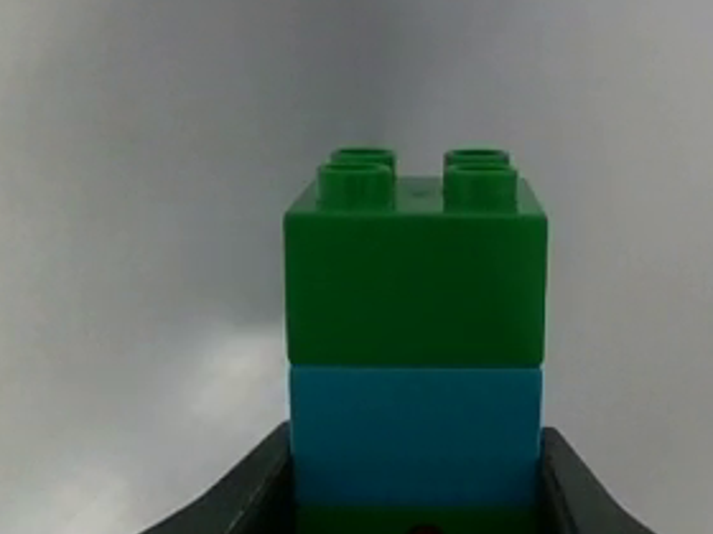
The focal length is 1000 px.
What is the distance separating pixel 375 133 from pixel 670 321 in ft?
0.269

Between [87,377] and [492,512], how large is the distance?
0.094 meters

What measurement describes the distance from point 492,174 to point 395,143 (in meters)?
0.076

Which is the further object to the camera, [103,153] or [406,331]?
[103,153]

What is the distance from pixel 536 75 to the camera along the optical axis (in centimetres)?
19.5

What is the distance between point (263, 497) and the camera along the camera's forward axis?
4.45 inches

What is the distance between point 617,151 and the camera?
204 millimetres

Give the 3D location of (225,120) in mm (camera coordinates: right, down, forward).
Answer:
(-23, -26, 184)

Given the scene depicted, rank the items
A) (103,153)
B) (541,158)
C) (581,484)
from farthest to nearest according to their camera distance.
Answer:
(541,158) > (103,153) > (581,484)

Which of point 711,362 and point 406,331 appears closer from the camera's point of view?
point 406,331

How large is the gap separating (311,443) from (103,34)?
8.7 cm

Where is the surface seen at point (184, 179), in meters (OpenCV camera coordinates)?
(-0.030, -0.016, 0.185)

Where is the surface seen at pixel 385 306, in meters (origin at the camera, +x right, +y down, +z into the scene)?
(0.004, 0.005, 0.119)

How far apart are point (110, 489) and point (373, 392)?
9.5 centimetres

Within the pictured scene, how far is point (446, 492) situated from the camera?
12.5 cm

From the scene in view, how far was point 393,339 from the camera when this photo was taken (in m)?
0.120

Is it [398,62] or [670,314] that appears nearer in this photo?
[398,62]

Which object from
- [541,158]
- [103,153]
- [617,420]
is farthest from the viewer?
[617,420]

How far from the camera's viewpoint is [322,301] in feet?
0.392

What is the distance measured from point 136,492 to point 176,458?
0.034 ft

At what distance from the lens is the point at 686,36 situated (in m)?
0.201

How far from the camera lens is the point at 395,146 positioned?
0.633ft

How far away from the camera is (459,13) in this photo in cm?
18.9
